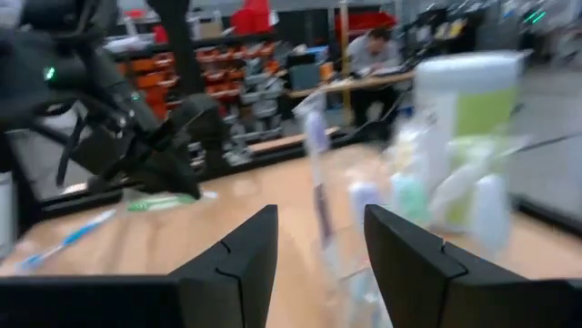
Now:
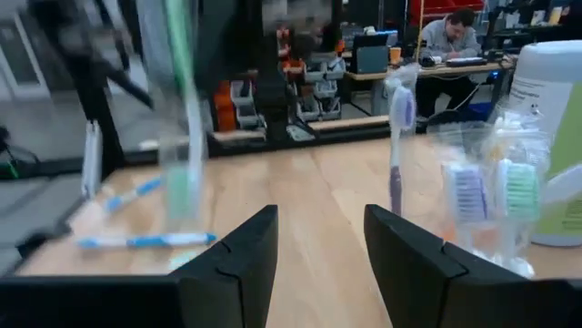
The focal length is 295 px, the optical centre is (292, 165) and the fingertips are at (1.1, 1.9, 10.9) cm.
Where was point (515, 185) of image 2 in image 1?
[406, 195]
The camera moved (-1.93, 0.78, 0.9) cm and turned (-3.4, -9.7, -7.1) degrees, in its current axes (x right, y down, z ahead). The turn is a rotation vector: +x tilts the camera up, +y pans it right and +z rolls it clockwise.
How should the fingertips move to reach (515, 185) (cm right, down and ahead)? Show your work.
In image 1: (406, 195)
Lens distortion: small
Without the rotation = (406, 195) rotated by (3.4, 9.7, 7.1) degrees = (463, 197)
Shift in x = 463 - 515 = -52 px
Pixels from centre = 463 - 292 = 171 px
Depth = (focal length * move right - pixels from centre * move ahead) / shift = (295 * (-1.93) - 171 * 0.9) / (-52) = (-569.35 - 153.9) / (-52) = -723.25 / (-52) = 13.9 cm
Right of the camera = (x - centre x) * depth / focal length = (515 - 292) * 13.9 / 295 = 10.5 cm
Down from the camera = (y - centre y) * depth / focal length = (185 - 165) * 13.9 / 295 = 0.9 cm
Offset = (right, down, depth) - fingertips = (10.5, 0.9, 13.9) - (1.1, 1.9, 10.9) = (9.4, -1.0, 3.0) cm
Between the fingers? no
